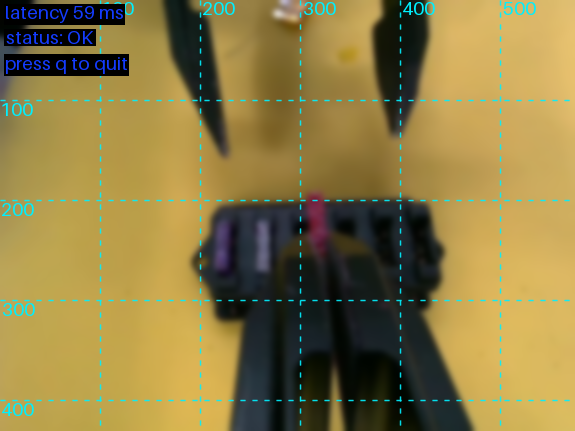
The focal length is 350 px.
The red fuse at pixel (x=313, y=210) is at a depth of 10.8 centimeters.
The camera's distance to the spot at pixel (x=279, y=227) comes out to 14.2 centimeters.
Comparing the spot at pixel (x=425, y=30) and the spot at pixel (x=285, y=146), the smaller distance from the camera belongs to the spot at pixel (x=425, y=30).
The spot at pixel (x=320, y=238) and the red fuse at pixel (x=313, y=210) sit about 1.5 centimeters from each other.
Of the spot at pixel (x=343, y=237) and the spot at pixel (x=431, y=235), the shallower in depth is the spot at pixel (x=343, y=237).
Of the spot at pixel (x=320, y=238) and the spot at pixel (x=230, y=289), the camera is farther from the spot at pixel (x=230, y=289).
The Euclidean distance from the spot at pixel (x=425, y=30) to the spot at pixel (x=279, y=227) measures 9.7 centimeters.
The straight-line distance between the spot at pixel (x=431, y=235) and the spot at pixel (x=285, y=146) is 8.4 centimeters.
